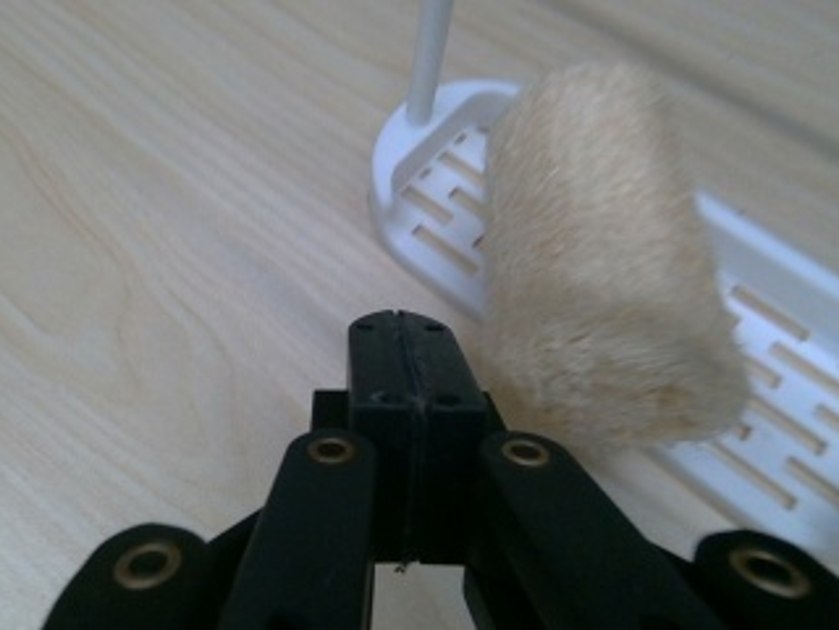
The actual length of the beige loofah sponge roll seen at <614, 360> is close to 83 mm.
The photo places the beige loofah sponge roll seen at <614, 360> at a depth of 103 mm.
